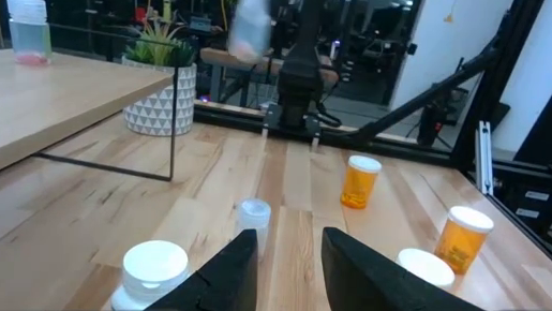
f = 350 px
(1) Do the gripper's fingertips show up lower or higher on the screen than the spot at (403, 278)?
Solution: higher
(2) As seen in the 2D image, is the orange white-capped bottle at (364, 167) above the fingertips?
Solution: yep
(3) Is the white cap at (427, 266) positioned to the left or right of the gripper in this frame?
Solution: right
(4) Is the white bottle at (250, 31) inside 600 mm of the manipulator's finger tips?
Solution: yep
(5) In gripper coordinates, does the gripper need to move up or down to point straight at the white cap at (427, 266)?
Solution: down
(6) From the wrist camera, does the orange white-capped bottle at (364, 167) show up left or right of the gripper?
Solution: right
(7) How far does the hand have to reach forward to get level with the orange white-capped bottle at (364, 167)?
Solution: around 35 cm
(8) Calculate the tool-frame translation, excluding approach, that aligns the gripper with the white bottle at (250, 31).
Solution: 2 cm left and 8 cm up
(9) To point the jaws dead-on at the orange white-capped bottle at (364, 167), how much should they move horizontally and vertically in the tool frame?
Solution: 13 cm right and 8 cm down
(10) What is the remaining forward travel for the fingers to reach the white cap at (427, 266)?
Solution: around 14 cm
